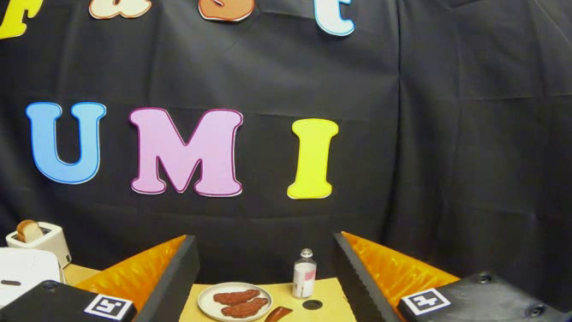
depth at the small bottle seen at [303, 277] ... 27.6 inches
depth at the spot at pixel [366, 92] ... 38.9 inches
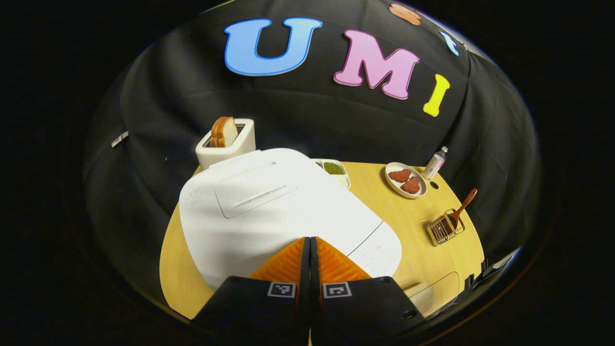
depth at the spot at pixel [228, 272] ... 4.2 inches
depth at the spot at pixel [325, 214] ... 7.0 inches
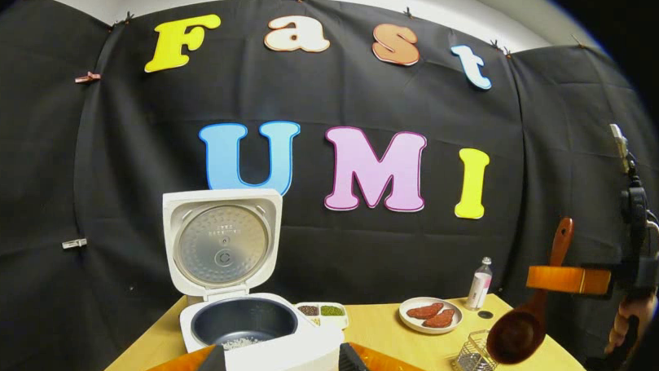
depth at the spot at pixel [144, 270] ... 28.1 inches
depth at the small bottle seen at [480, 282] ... 27.4 inches
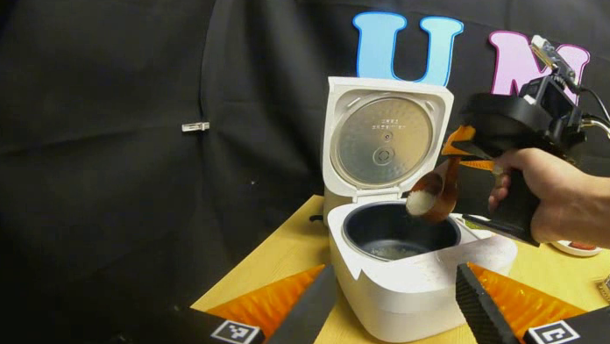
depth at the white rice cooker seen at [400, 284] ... 11.5 inches
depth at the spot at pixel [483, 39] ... 23.7 inches
